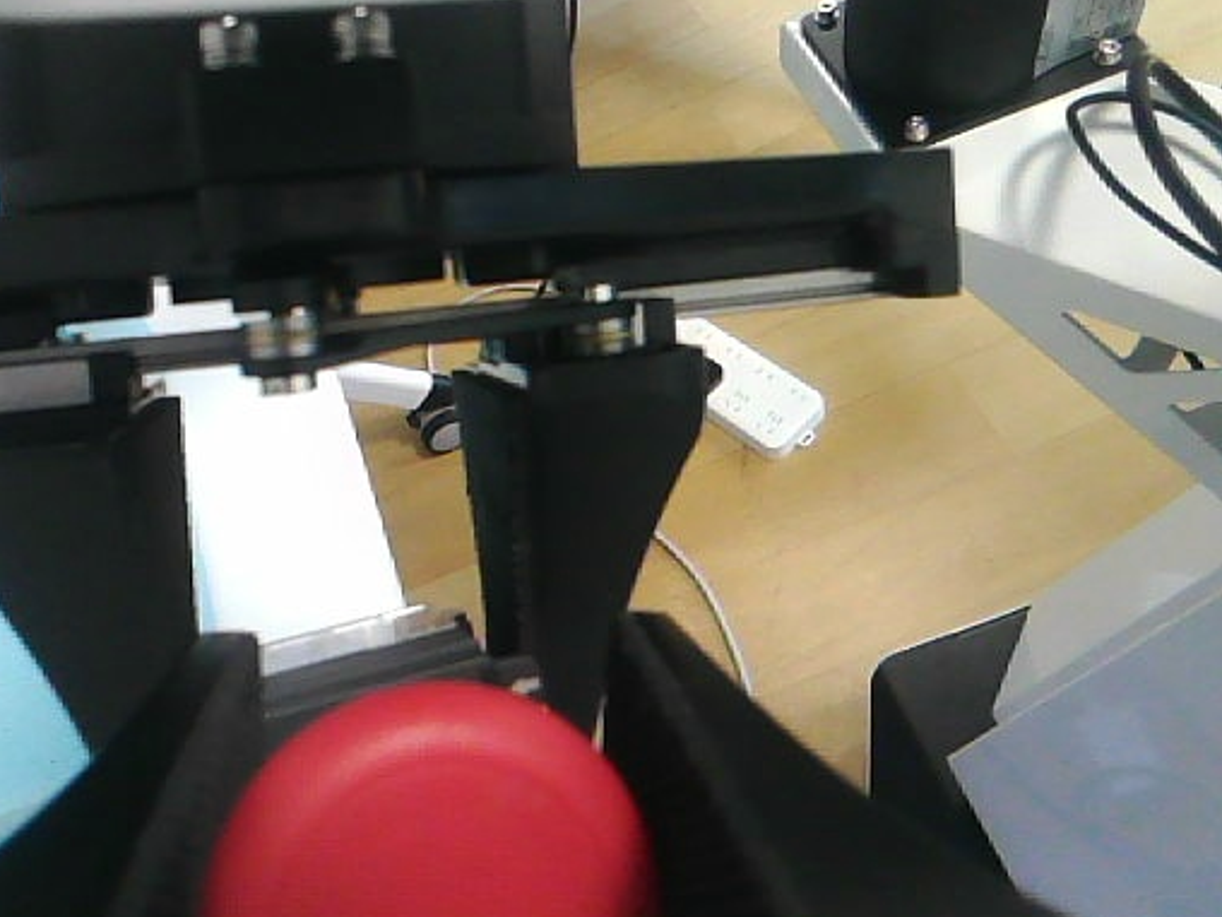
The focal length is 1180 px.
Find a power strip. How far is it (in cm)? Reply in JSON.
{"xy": [773, 410], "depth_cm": 121.6}
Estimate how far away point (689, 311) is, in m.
0.157
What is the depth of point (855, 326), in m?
1.274
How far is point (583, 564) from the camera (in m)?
0.151
